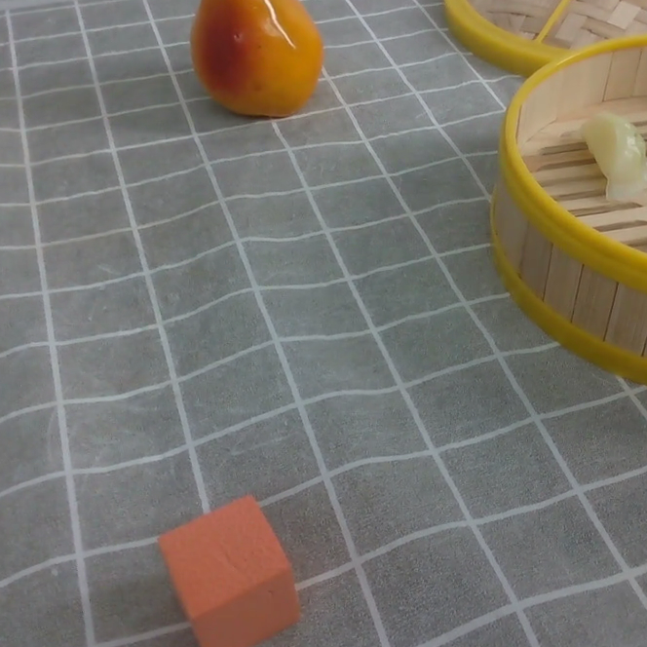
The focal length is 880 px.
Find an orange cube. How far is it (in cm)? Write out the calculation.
Location: (230, 568)
Edges: (181, 602), (284, 555)
Size in pixels = √((284 - 181)² + (602 - 555)²) = 113 px
Actual size ≈ 3.5 cm
Depth = focal length · actual size / size in pixels = 880 · 3.5 / 113 = 27.3 cm
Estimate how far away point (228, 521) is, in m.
0.304
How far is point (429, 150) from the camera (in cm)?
53.1
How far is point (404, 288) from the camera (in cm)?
44.2
